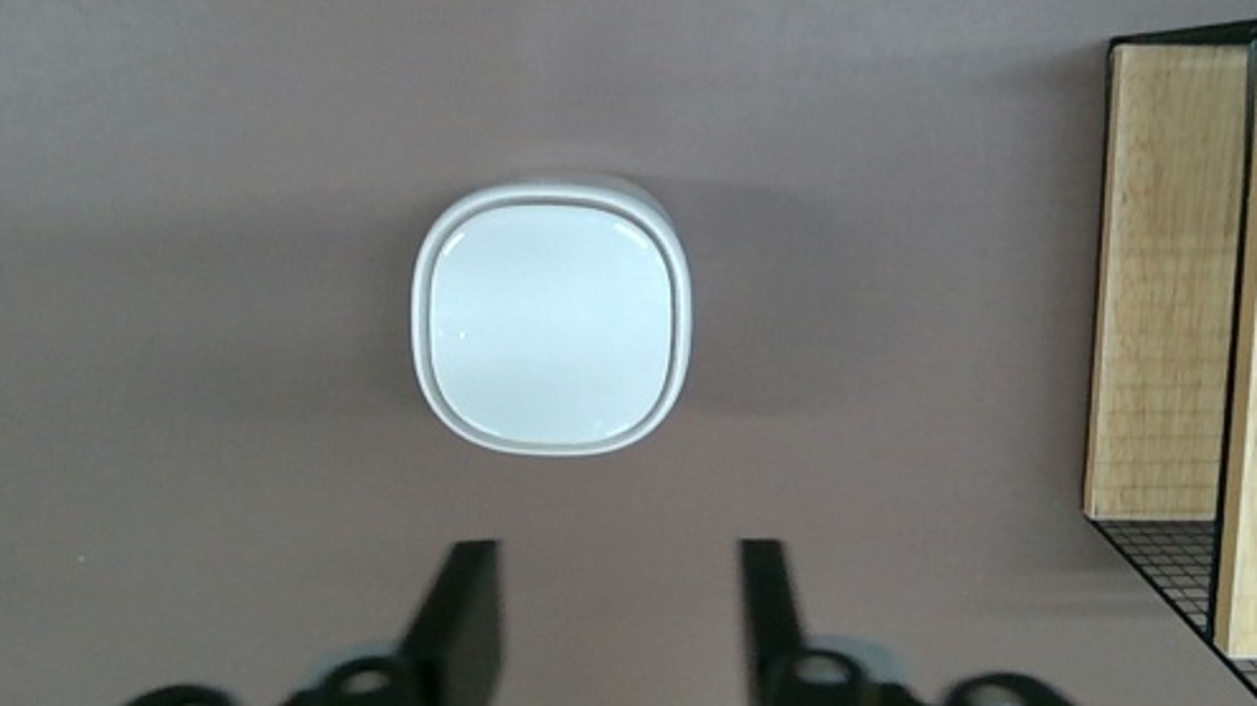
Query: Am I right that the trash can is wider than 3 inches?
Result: yes
